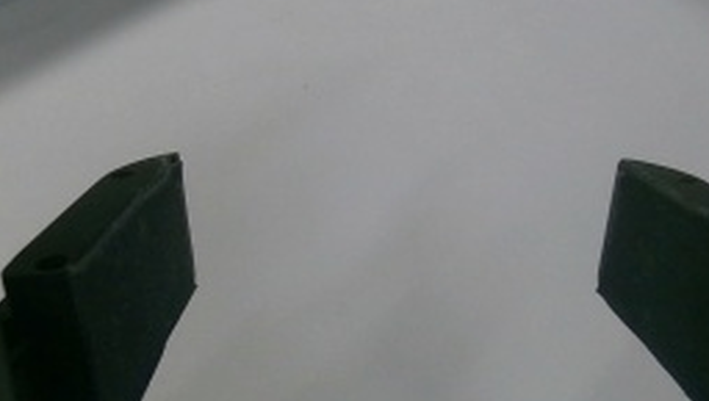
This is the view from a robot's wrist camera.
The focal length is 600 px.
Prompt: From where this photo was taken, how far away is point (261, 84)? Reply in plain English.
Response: Seen from the camera, point (261, 84) lies at a depth of 215mm.

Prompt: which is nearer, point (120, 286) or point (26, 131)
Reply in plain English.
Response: Weighing point (120, 286) against point (26, 131) for camera distance, the nearer is point (120, 286).

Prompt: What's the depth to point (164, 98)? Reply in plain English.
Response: Seen from the camera, point (164, 98) lies at a depth of 210mm.

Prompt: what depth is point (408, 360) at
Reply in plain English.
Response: Measured from the camera, point (408, 360) is 166mm away.

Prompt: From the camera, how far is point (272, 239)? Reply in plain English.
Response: The z-distance from the camera to point (272, 239) is 183mm.

